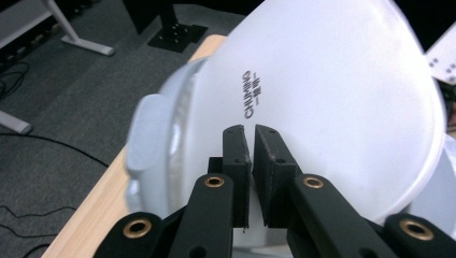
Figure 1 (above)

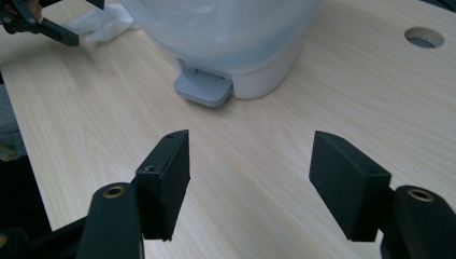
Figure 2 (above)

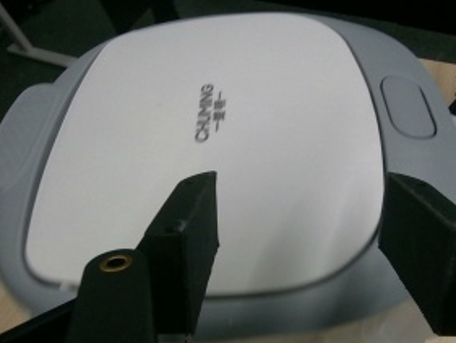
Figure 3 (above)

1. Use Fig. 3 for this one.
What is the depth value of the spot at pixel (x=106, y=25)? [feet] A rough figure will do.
7ft
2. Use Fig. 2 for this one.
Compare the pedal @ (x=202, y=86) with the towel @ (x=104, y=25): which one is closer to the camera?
the pedal
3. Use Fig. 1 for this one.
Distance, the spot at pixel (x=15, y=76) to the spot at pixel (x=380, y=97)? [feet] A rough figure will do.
7ft
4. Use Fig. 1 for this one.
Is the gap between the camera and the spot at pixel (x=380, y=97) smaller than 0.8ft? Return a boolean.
true
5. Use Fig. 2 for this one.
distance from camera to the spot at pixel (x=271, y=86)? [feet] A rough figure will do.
1ft
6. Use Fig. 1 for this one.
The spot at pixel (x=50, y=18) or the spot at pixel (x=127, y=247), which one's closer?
the spot at pixel (x=127, y=247)
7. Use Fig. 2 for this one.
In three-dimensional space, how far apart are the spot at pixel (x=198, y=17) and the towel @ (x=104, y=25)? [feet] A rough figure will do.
1ft
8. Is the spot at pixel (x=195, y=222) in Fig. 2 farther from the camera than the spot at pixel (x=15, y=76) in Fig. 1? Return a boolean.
false
